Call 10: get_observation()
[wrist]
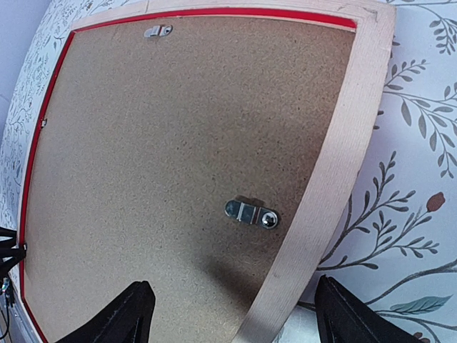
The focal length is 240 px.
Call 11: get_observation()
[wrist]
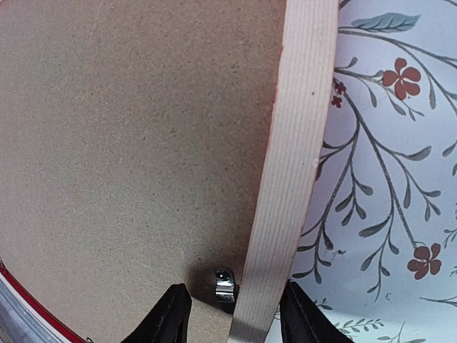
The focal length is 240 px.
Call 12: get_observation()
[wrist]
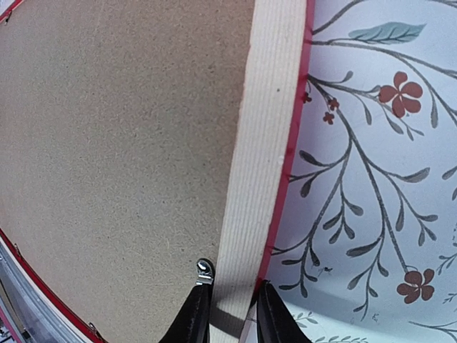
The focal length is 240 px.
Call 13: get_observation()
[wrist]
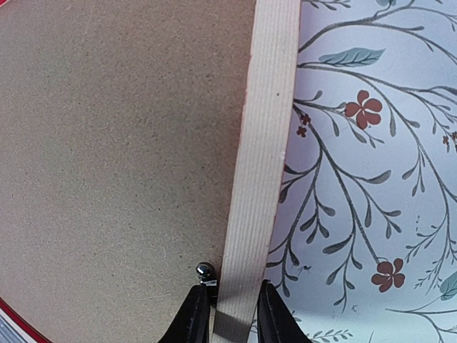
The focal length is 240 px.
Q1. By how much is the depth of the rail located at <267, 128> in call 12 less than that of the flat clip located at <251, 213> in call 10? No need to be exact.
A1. 4 centimeters.

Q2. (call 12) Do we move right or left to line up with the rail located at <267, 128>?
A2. Right.

